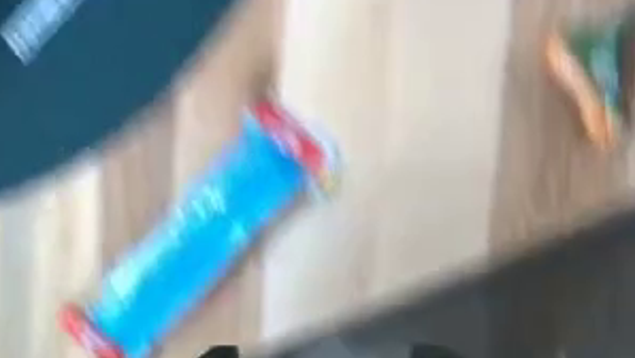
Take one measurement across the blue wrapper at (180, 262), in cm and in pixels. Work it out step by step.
Physical size ≈ 12.8 cm
Opposite edges: (95, 353), (303, 131)
Size in pixels = sqrt((303 - 95)^2 + (353 - 131)^2) = 304 px
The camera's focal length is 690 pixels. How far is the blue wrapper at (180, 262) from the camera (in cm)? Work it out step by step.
Depth = focal length * physical size / size in pixels = 690 * 12.8 / 304 = 29.1 cm
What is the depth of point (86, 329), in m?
0.295
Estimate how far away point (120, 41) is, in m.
0.304
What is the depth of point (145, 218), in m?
0.304
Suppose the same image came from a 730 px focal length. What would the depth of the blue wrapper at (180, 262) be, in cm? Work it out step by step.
Depth = focal length * physical size / size in pixels = 730 * 12.8 / 304 = 30.7 cm
